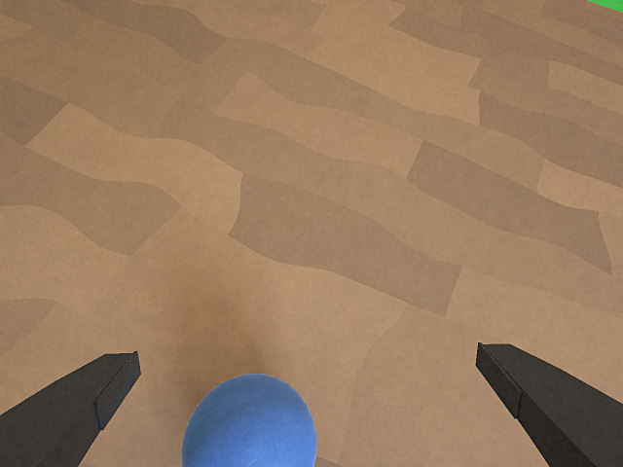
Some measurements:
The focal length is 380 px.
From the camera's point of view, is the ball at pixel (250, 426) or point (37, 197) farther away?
Point (37, 197).

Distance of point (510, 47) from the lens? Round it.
Approximately 46 centimetres.

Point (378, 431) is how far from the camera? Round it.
Approximately 23 centimetres.

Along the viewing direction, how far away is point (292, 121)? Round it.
Approximately 35 centimetres.

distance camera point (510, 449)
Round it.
Approximately 24 centimetres.

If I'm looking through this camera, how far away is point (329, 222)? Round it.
Approximately 30 centimetres.

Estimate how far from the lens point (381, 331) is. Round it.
Approximately 26 centimetres.

